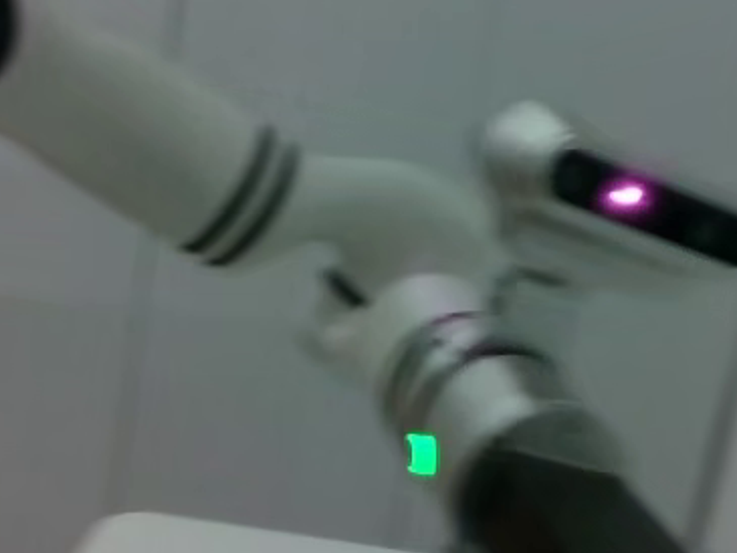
What distance separates the spot at <178, 461> from the camera? A rough figure will do. Write numbers in words.
Six feet
The spot at <215, 517> or the spot at <523, 47>, which one's closer?
The spot at <523, 47>
At what distance from the camera does the spot at <150, 21> appear? A rough figure will do. Write numbers in words.
Five feet
Guess how far the spot at <273, 124> is from the lens. A rough figure will do. Write numbers in words.
Five feet
What's the camera's distance to the spot at <57, 342>? A rough figure will do. Write numbers in words.
Six feet
What is the depth value of the spot at <733, 87>? A rough figure will do. Write numbers in words.
Five feet
How far is the spot at <273, 124> away from the spot at <215, 517>? A rough figure will do. Write numbers in words.
Two feet
What's the as-the-crow-flies distance from the spot at <57, 342> to the spot at <733, 87>? A rough figure will do. Write numbers in words.
Three feet
